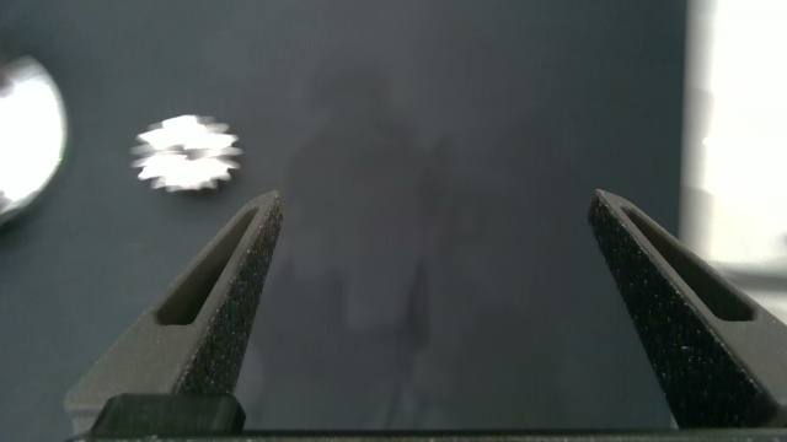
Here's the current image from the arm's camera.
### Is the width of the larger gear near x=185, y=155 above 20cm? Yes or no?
no

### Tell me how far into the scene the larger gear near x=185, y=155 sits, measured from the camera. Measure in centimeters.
Estimated at 27.6cm.

